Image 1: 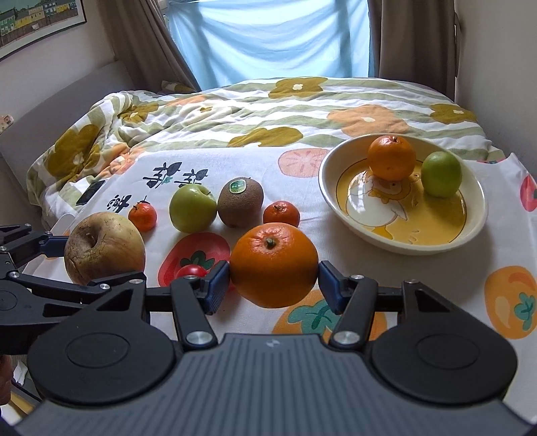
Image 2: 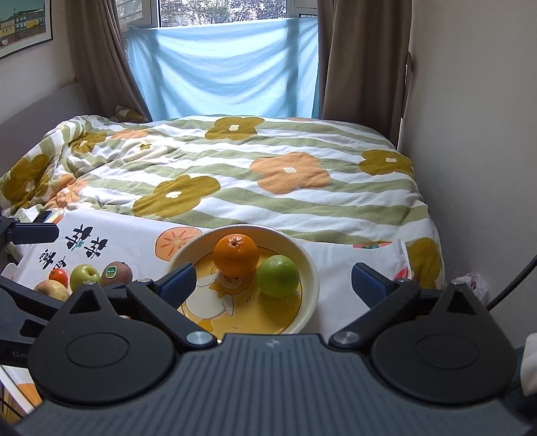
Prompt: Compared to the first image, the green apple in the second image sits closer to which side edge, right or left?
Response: Right.

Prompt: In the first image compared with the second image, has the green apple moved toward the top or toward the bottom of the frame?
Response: Toward the top.

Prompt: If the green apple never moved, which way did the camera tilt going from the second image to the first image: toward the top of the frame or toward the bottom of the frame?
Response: Toward the bottom of the frame.

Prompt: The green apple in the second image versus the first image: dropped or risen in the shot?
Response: Dropped.

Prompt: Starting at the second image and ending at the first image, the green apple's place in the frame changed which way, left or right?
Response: Left.

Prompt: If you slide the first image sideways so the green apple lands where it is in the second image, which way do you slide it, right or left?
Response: Right.

